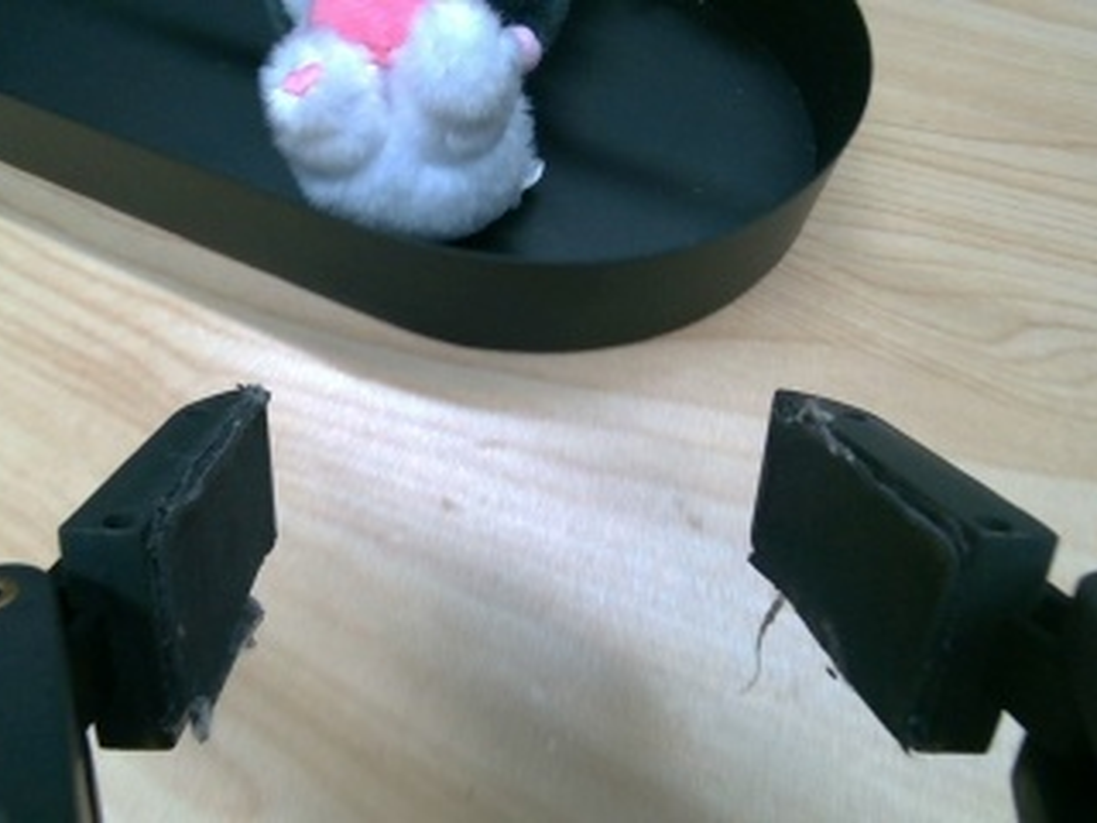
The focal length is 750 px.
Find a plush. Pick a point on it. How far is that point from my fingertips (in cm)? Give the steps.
Where the fingertips would meet: at (513, 454), depth ≈ 11.2 cm
Plush: at (406, 138), depth ≈ 14.6 cm
Ahead = object depth - fingertip depth = 14.6 - 11.2 = 3.4 cm
Right of the fingertips ≈ -1.8 cm
Down from the fingertips ≈ -6.0 cm
Distance = sqrt(ahead^2 + right^2 + down^2) = sqrt(3.4^2 + (-1.8)^2 + (-6.0)^2) = 7.1 cm
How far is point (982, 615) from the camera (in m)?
0.067
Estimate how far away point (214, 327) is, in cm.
16.9
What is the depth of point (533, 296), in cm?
14.7
